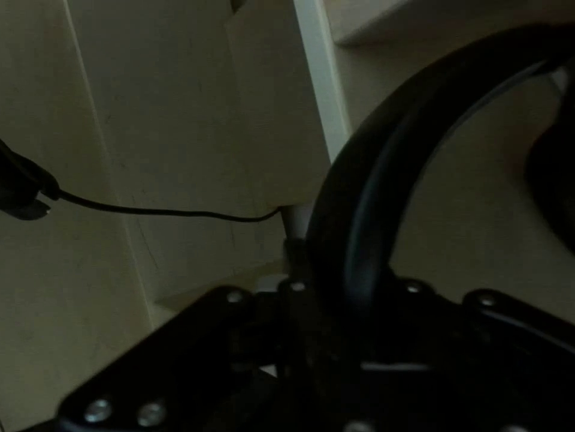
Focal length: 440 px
The surface at column 11, row 38 sits 21.5 in from the camera.
Of the surface at column 310, row 195 and the headband @ column 368, row 179, the camera is closer to the headband @ column 368, row 179.
The camera is separated from the surface at column 371, row 75 by 7.5 in.
Between the headband @ column 368, row 179 and the surface at column 310, row 195, the distance is 20.5 in.
In camera coordinates, the surface at column 45, row 74 has a depth of 22.3 in.
The surface at column 326, row 35 sits 7.2 in from the camera.
